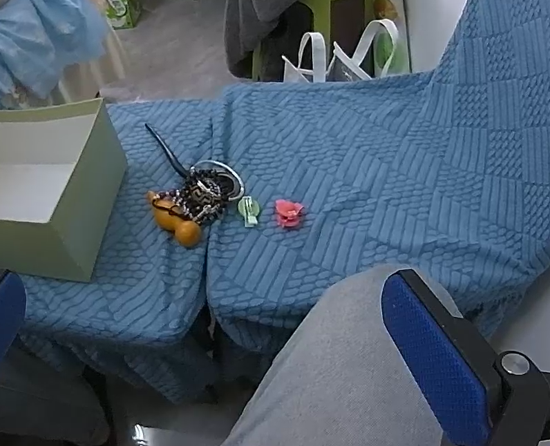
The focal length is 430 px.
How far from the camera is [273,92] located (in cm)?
60.2

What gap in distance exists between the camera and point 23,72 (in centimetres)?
63.8

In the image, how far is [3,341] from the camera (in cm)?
8.8

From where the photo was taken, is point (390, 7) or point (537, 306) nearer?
point (537, 306)

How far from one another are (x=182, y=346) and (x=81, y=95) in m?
0.84

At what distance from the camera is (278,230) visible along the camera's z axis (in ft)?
1.52

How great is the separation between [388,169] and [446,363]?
1.510 ft

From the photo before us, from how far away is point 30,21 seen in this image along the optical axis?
2.086 ft

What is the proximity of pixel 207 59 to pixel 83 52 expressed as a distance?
2.019 ft

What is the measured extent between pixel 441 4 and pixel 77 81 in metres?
0.89

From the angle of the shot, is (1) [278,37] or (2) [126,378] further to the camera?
(1) [278,37]

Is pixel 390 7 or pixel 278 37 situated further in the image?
pixel 278 37

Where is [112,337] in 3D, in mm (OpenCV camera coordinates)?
(-155, 120, 392)

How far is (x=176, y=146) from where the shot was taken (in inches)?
21.25

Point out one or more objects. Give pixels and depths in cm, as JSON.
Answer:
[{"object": "orange gourd charm", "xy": [184, 229], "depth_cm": 43.2}, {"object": "pink clip", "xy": [287, 212], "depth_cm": 45.5}, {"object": "empty pale green box", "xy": [59, 233], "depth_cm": 34.8}, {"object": "blue-covered seats", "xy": [342, 171], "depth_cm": 51.7}, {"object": "green clip", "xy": [248, 208], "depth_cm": 46.6}, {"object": "white bag", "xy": [342, 61], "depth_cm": 87.7}]

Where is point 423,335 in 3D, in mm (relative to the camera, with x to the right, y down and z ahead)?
(36, 28, 95)

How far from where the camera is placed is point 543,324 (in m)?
0.47

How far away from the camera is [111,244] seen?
0.45 m
